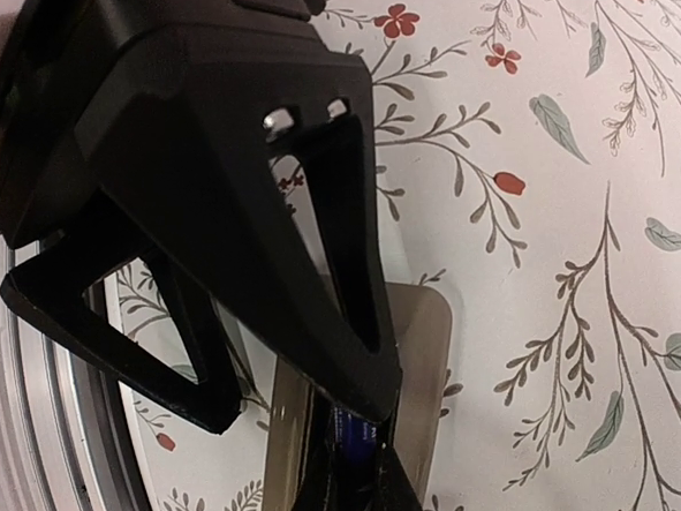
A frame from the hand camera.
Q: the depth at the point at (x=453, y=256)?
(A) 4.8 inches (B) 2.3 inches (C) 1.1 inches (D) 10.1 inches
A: (A) 4.8 inches
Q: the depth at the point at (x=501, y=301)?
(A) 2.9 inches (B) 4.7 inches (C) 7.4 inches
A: (B) 4.7 inches
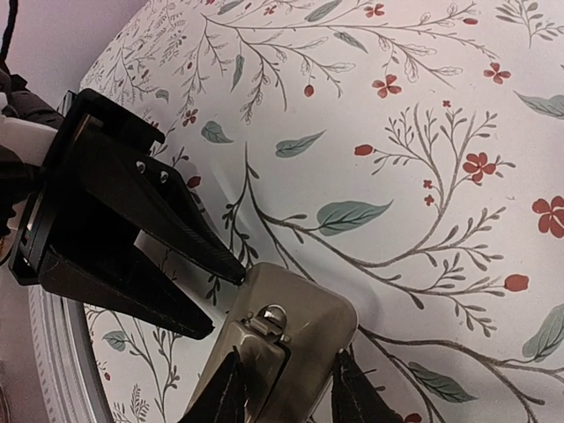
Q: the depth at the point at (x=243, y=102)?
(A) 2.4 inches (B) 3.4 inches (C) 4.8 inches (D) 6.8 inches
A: (D) 6.8 inches
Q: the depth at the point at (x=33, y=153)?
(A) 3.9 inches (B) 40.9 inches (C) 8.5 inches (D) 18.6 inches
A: (A) 3.9 inches
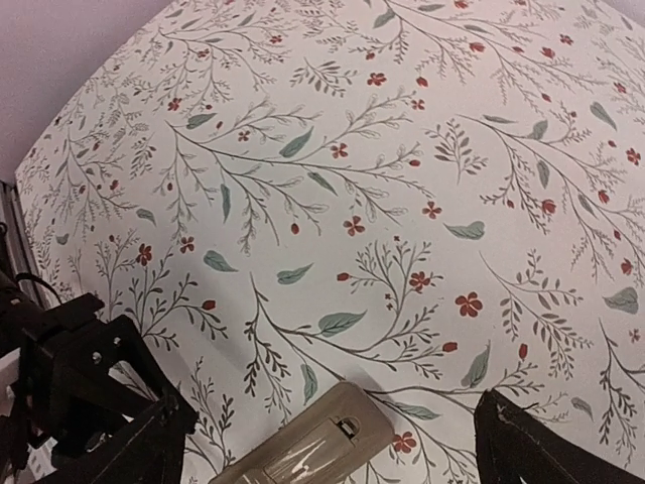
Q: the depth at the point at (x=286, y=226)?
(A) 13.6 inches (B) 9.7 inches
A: (B) 9.7 inches
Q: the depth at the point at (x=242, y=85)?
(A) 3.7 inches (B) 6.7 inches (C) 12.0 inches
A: (C) 12.0 inches
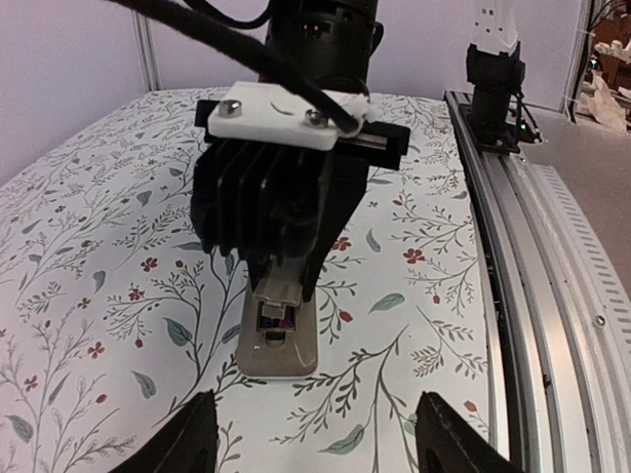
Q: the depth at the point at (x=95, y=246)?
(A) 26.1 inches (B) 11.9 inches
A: (B) 11.9 inches
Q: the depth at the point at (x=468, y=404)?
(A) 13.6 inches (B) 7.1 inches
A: (B) 7.1 inches
